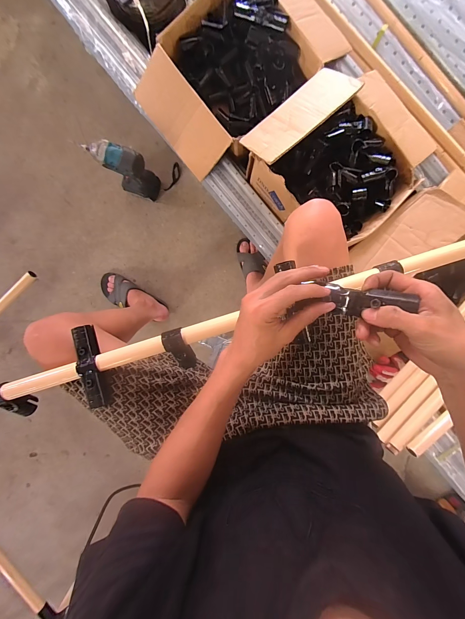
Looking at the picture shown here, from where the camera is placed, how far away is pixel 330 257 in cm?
42.6

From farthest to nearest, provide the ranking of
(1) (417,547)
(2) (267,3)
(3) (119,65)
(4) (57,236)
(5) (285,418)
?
1. (4) (57,236)
2. (3) (119,65)
3. (2) (267,3)
4. (5) (285,418)
5. (1) (417,547)

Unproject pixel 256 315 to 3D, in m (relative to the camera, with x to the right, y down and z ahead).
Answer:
(0.026, 0.006, 0.293)

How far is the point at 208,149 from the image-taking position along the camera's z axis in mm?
711

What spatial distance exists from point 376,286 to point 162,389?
368 mm

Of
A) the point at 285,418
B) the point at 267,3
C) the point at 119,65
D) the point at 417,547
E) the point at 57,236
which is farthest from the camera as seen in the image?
the point at 57,236

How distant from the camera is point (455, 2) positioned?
72.5 centimetres

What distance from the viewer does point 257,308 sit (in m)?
0.291

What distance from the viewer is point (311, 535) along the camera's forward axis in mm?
261

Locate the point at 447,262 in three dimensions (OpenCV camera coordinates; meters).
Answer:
(0.349, -0.077, 0.439)

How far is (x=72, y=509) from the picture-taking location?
96.7 centimetres

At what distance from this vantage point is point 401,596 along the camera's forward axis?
0.673ft

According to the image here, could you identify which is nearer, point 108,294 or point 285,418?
point 285,418

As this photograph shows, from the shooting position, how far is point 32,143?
0.909 meters

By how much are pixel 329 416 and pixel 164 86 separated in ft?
2.781

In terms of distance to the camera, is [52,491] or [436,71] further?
[52,491]

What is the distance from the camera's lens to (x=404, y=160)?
668mm

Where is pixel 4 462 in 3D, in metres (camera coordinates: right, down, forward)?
(-0.845, 0.569, 1.000)

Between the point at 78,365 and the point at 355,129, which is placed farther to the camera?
the point at 355,129

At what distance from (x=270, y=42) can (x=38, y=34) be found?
0.793 meters

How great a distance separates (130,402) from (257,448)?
0.711ft

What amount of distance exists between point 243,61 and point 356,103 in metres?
0.322

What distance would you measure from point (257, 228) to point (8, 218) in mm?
858
